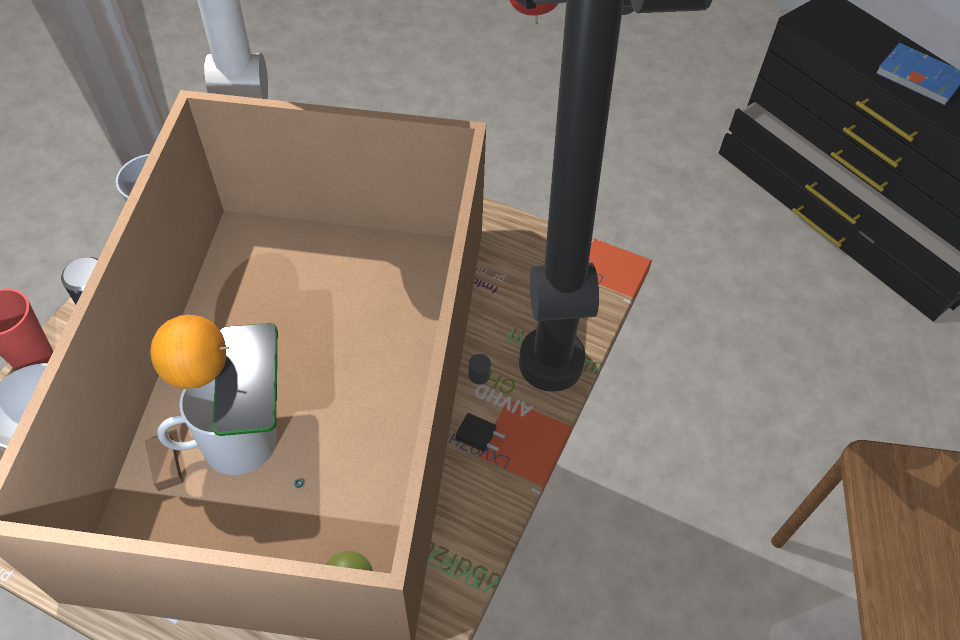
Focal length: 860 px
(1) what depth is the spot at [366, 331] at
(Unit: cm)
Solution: 117.6cm
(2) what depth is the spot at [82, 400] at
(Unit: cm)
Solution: 93.8cm
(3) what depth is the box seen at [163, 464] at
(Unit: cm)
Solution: 103.4cm
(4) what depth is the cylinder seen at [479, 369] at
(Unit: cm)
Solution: 111.3cm
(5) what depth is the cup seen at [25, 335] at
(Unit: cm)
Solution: 105.8cm
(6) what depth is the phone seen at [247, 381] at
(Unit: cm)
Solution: 99.3cm
